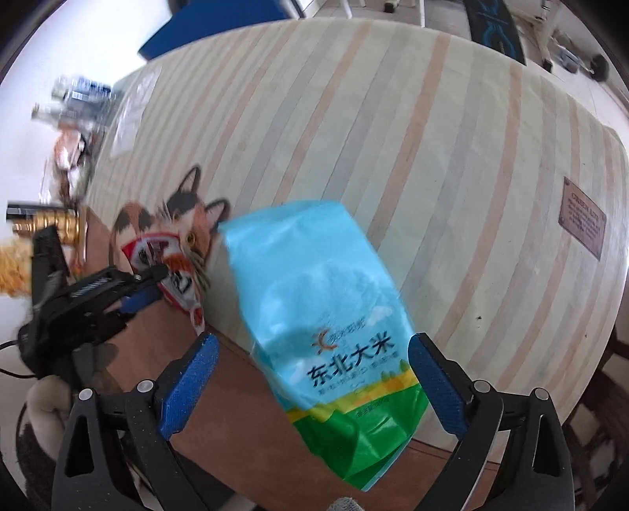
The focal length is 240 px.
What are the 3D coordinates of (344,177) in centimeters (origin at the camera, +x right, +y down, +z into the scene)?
(2.8, -8.1, 20.2)

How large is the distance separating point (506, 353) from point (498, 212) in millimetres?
128

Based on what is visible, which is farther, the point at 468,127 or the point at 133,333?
the point at 133,333

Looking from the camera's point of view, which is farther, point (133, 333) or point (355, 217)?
point (133, 333)

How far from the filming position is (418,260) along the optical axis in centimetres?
18.4

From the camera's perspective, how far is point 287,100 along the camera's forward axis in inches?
8.56

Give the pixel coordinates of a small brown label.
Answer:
[582,216]

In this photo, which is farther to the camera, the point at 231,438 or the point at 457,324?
the point at 231,438

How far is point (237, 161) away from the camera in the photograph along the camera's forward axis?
240 millimetres

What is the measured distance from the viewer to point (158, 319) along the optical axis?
11.42 inches

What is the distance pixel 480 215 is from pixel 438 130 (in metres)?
0.084

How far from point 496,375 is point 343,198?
0.221m

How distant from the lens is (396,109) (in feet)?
0.596

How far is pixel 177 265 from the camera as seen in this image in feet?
0.859

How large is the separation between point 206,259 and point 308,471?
0.937 feet

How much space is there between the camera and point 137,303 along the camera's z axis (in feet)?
0.722

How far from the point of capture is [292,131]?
0.217 m

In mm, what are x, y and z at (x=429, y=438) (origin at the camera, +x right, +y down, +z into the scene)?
(120, 173, 181)
